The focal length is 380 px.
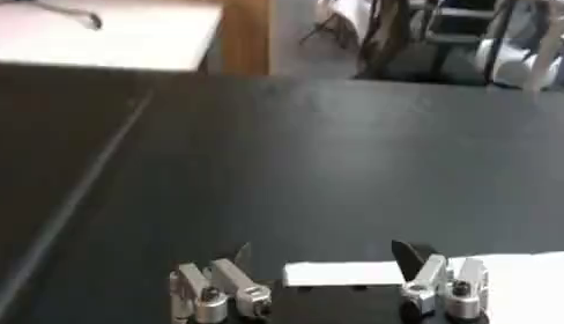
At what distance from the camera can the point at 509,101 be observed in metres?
0.550

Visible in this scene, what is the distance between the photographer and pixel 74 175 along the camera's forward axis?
382mm

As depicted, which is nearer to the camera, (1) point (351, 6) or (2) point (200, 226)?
(2) point (200, 226)

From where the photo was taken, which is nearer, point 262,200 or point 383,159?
point 262,200

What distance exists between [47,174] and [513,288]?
1.372 feet

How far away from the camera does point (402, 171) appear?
0.398 m

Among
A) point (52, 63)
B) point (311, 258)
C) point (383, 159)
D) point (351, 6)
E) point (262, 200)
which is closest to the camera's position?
point (311, 258)

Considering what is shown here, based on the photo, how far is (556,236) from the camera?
12.61 inches

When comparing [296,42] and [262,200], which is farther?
[296,42]

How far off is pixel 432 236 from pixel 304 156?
160mm

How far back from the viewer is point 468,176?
394mm

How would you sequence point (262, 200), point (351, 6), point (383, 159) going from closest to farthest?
point (262, 200) < point (383, 159) < point (351, 6)

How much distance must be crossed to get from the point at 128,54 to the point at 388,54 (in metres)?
1.199

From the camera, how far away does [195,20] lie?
88.7cm

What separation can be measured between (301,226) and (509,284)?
6.51 inches

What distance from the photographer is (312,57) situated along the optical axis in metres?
3.238

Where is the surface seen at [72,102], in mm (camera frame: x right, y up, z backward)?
(-270, 77, -509)

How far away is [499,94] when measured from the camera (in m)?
0.569

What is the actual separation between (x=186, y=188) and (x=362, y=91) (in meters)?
0.313

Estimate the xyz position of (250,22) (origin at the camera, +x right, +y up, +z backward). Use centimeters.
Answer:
(-8.6, 39.0, -106.8)

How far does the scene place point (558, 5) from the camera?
1.397 meters

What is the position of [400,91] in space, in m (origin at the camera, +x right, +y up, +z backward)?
(0.180, 0.106, -0.565)

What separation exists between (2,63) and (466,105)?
70.0cm
